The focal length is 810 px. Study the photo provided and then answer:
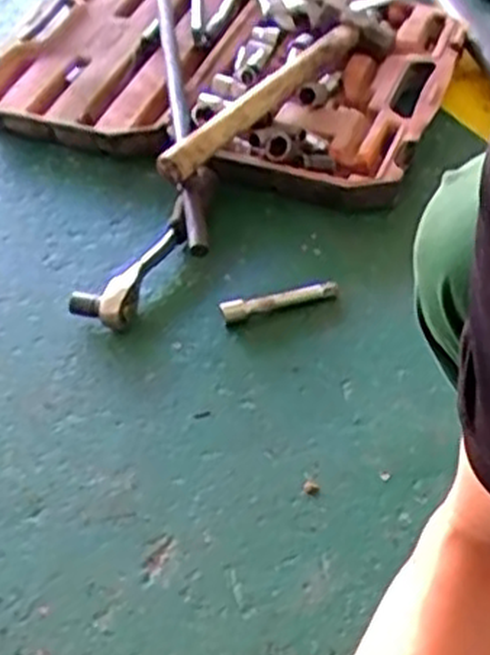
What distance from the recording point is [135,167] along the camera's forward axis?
0.980 metres

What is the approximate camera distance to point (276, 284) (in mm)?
863

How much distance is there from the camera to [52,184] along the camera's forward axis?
999mm

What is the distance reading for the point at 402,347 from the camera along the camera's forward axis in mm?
799

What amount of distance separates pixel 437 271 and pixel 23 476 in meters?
0.477

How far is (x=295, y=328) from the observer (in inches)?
32.74

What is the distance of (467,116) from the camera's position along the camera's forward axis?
1.033m

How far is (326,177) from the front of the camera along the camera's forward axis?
36.23 inches

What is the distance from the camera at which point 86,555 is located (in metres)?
0.673

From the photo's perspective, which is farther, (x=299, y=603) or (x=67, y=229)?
(x=67, y=229)

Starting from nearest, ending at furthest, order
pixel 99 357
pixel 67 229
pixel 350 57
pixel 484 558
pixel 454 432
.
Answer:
pixel 484 558, pixel 454 432, pixel 99 357, pixel 67 229, pixel 350 57

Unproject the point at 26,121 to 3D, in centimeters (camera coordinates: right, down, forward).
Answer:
(-28.0, -26.4, 107.2)

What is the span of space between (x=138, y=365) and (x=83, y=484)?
0.136 meters

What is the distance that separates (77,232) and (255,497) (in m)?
0.408

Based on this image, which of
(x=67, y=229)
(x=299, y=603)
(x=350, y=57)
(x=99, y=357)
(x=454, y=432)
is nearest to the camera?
(x=299, y=603)

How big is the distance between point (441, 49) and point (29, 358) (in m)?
0.660

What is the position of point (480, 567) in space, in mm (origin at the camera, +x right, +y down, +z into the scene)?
(111, 113, 372)

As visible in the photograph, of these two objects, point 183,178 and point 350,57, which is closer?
point 183,178

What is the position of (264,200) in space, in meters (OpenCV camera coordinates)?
(0.023, -0.147, 0.953)

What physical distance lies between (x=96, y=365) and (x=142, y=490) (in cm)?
16.0

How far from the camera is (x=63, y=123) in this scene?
3.502ft

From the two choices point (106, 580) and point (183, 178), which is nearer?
point (106, 580)

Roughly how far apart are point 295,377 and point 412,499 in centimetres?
17.1
